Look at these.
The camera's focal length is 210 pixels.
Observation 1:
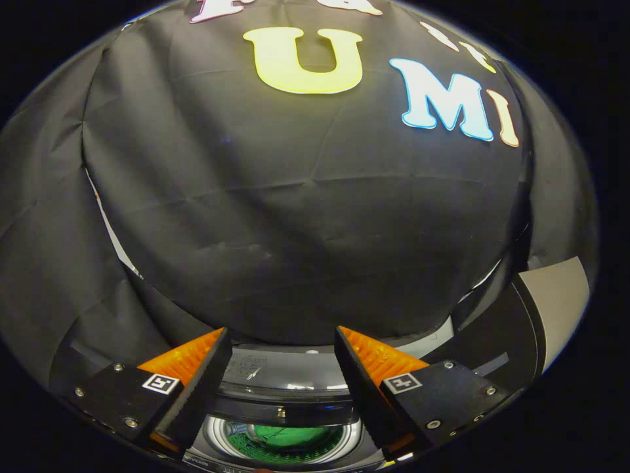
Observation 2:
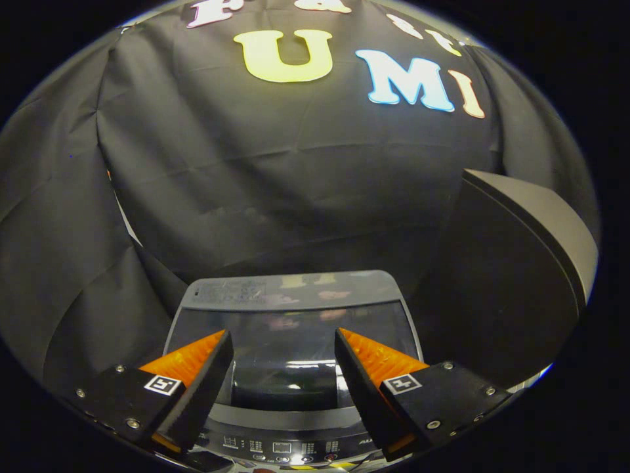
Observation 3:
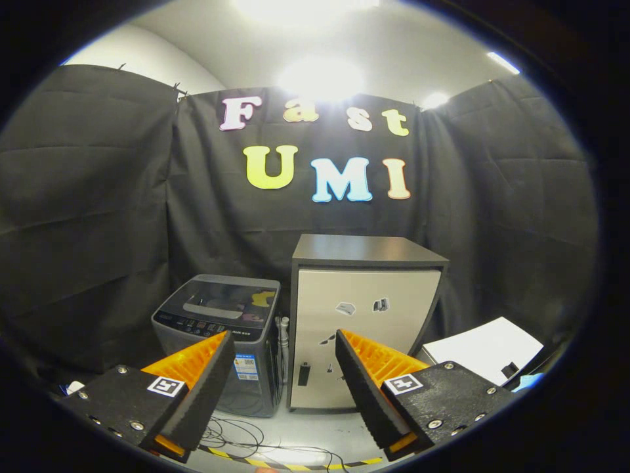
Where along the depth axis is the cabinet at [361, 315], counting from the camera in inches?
19.2 inches.
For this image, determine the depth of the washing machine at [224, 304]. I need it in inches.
24.5 inches.
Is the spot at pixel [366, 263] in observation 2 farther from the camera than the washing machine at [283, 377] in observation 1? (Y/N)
Y.
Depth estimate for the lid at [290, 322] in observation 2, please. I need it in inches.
11.6 inches.
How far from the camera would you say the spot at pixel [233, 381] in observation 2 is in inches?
8.4 inches.
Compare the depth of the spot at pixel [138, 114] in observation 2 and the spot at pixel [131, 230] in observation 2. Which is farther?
The spot at pixel [131, 230] in observation 2.
